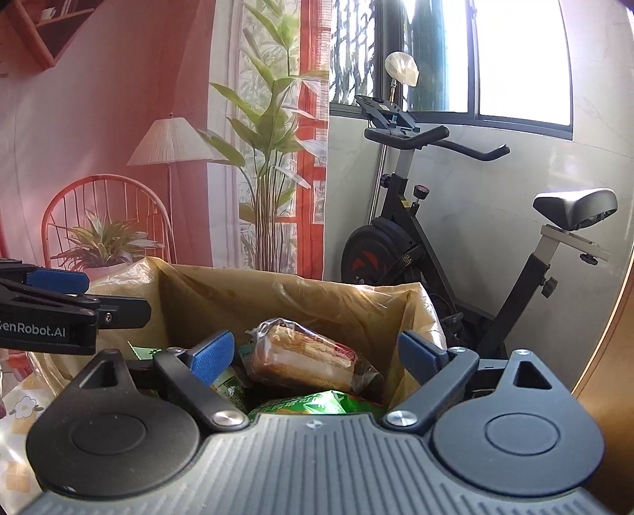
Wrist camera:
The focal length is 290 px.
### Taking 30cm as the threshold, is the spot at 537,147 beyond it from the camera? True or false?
True

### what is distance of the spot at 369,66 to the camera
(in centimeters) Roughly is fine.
Measured from the camera, the spot at 369,66 is 135cm away.

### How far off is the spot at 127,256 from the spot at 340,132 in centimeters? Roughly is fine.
As the crow flies, the spot at 340,132 to the spot at 127,256 is 102cm.

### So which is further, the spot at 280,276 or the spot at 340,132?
Of the two, the spot at 280,276 and the spot at 340,132, the farther is the spot at 340,132.

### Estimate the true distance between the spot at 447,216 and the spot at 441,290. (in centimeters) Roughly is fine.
From the spot at 447,216 to the spot at 441,290 it is 41cm.

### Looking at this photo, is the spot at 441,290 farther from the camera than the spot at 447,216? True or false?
False

